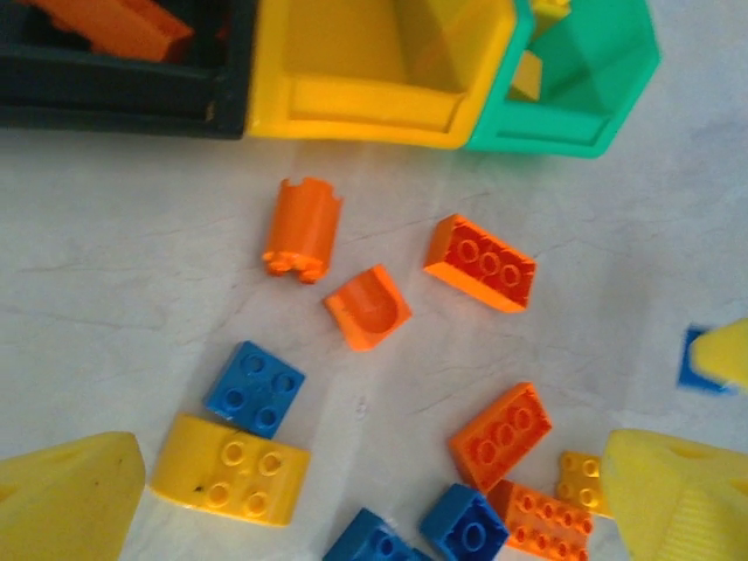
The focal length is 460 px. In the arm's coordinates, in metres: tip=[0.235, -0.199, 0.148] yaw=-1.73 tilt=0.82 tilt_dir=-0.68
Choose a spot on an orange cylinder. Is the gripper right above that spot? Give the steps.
Orange cylinder: at (302, 228)
Spot straight below the gripper: (241, 422)
Gap right in the image ≈ 0.019 m
Gap up in the image ≈ 0.084 m
Image right, in the arm's axes = (cos(yaw), sin(yaw)) = (cos(-1.73), sin(-1.73)) = (-0.159, -0.987)
Image up, in the arm's axes = (-sin(yaw), cos(yaw)) = (0.987, -0.159)
Move = gap right * image right + gap up * image up = 0.019 * (-0.159, -0.987) + 0.084 * (0.987, -0.159) = (0.080, -0.032) m
Target = tip + move = (0.235, -0.199) + (0.080, -0.032) = (0.315, -0.231) m
Length of the move = sqrt(0.080^2 + (-0.032)^2) = 0.086 m
Lined up (within 0.02 m)? 0.086 >= 0.02, so no
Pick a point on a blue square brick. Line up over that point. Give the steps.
Blue square brick: at (255, 389)
Spot straight below the gripper: (241, 422)
Gap right in the image ≈ 0.005 m
Gap up in the image ≈ 0.014 m
Image right, in the arm's axes = (cos(yaw), sin(yaw)) = (cos(-1.73), sin(-1.73)) = (-0.159, -0.987)
Image up, in the arm's axes = (-sin(yaw), cos(yaw)) = (0.987, -0.159)
Move = gap right * image right + gap up * image up = 0.005 * (-0.159, -0.987) + 0.014 * (0.987, -0.159) = (0.013, -0.007) m
Target = tip + move = (0.235, -0.199) + (0.013, -0.007) = (0.248, -0.206) m
Length of the move = sqrt(0.013^2 + (-0.007)^2) = 0.015 m
Lined up to begin with (within 0.02 m)? 0.015 < 0.02, so yes
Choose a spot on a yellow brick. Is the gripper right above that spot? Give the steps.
Yellow brick: at (230, 468)
Spot straight below the gripper: (241, 422)
Gap right in the image ≈ -0.003 m
Gap up in the image ≈ -0.018 m
Image right, in the arm's axes = (cos(yaw), sin(yaw)) = (cos(-1.73), sin(-1.73)) = (-0.159, -0.987)
Image up, in the arm's axes = (-sin(yaw), cos(yaw)) = (0.987, -0.159)
Move = gap right * image right + gap up * image up = -0.003 * (-0.159, -0.987) + (-0.018) * (0.987, -0.159) = (-0.017, 0.006) m
Target = tip + move = (0.235, -0.199) + (-0.017, 0.006) = (0.218, -0.193) m
Length of the move = sqrt((-0.017)^2 + 0.006^2) = 0.018 m
Lined up (within 0.02 m)? 0.018 < 0.02, so yes
